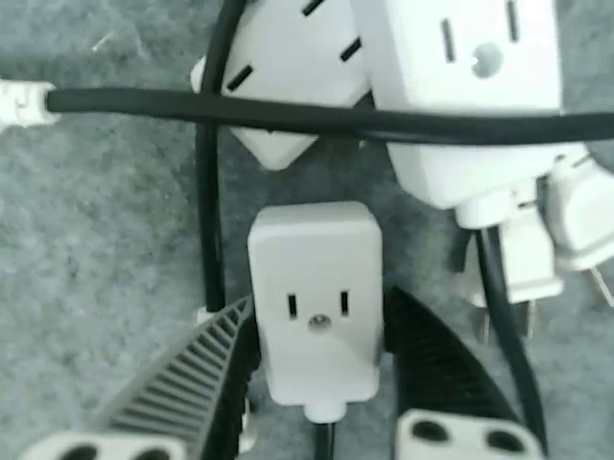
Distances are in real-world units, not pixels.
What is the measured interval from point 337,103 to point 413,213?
0.132 ft

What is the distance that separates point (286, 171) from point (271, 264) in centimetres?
3.4

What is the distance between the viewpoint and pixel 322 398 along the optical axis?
0.361 ft

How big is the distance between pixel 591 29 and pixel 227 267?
0.114m

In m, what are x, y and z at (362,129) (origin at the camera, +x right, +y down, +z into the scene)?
(0.010, -0.018, 0.075)

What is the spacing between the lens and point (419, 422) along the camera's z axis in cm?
7.4

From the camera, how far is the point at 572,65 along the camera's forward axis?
11.1 cm

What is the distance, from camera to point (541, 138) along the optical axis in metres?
0.077

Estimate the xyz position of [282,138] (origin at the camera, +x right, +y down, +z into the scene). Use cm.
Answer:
(-0.5, -2.1, 9.8)

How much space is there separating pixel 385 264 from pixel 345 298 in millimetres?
28

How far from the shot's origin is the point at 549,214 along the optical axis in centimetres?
11.4

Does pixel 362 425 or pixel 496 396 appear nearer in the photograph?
pixel 496 396

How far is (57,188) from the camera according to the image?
121 millimetres

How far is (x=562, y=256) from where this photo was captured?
0.370 feet

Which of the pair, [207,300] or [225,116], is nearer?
[225,116]

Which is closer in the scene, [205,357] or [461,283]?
[205,357]

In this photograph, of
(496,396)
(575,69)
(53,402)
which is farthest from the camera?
(53,402)

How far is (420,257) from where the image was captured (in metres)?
0.121

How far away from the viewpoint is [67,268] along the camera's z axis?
12.5 cm

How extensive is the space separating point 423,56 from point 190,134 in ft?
0.221

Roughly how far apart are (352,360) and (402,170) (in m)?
0.047

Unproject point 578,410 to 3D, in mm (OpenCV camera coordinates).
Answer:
(81, 53, 128)

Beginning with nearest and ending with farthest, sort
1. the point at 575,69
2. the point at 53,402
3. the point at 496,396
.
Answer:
the point at 496,396
the point at 575,69
the point at 53,402
